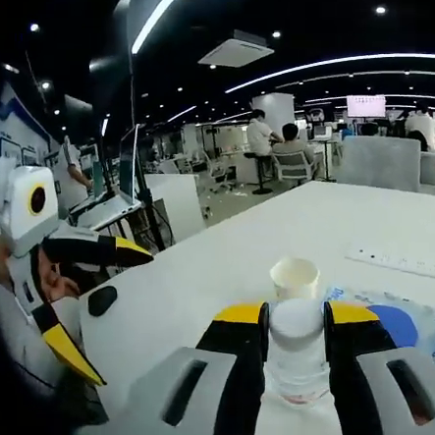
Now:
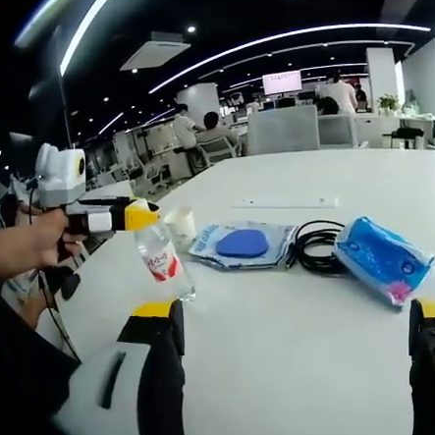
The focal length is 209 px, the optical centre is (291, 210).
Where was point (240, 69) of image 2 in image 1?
[318, 85]
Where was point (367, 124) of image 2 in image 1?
out of view
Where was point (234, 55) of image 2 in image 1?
[315, 70]
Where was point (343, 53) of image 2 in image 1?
[422, 84]
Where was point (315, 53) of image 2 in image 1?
[395, 80]
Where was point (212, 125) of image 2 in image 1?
[290, 137]
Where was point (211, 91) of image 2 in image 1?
[288, 103]
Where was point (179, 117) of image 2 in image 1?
[255, 122]
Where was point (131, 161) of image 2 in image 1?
[196, 154]
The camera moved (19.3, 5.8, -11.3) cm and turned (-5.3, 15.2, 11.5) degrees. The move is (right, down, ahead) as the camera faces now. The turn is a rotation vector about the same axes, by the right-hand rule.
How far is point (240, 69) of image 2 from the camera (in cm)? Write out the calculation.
Match in image 1: (318, 85)
Lens distortion: too large to triangulate
Estimated depth ~ 501.6 cm
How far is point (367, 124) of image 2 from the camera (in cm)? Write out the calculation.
Match in image 1: out of view, so can't triangulate
Estimated depth ~ 294.4 cm
